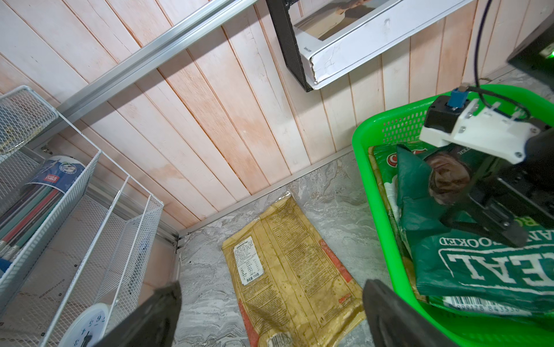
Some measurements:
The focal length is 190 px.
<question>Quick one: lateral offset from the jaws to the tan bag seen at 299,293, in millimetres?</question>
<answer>right 47 millimetres</answer>
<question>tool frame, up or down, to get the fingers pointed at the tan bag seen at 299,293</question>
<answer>down</answer>
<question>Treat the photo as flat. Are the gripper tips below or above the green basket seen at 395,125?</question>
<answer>below</answer>
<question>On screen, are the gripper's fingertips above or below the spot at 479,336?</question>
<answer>above</answer>
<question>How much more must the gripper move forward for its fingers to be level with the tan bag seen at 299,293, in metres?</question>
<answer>0.158 metres</answer>
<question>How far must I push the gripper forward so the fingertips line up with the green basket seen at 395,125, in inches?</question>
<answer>12.7 inches</answer>
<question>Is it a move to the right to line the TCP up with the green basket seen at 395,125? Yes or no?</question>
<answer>yes</answer>
